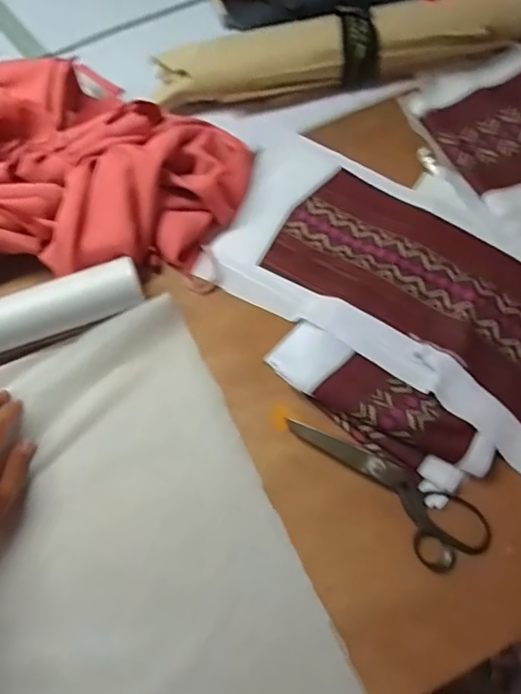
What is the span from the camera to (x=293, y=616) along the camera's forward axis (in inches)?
18.08

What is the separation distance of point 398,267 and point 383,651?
1.249 feet

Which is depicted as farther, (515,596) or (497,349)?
(497,349)

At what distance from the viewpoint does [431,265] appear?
58.0 cm

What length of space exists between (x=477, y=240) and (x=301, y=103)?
11.68 inches

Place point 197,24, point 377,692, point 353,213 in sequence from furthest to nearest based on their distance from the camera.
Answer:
point 197,24
point 353,213
point 377,692

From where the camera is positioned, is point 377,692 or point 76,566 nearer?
point 377,692

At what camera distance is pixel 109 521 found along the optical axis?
0.503 m

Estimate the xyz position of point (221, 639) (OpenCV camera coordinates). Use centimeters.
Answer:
(-3.5, 26.3, 46.1)

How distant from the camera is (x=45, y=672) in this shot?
452 mm

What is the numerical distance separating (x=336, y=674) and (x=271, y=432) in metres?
0.219

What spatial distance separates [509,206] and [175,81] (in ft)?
1.467

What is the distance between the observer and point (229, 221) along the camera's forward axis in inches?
24.42

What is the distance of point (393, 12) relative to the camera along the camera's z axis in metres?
0.665

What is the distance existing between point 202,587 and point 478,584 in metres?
0.250

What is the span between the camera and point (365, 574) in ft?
1.545

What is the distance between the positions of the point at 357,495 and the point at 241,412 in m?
0.142

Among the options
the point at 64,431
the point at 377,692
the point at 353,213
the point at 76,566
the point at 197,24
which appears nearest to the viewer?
the point at 377,692

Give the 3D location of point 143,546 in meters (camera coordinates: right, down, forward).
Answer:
(-0.113, 0.192, 0.498)

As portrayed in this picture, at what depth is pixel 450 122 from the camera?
67.4 centimetres

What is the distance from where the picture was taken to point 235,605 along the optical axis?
1.545 ft

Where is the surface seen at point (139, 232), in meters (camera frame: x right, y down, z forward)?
(-0.134, -0.127, 0.585)

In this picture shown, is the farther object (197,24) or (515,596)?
(197,24)
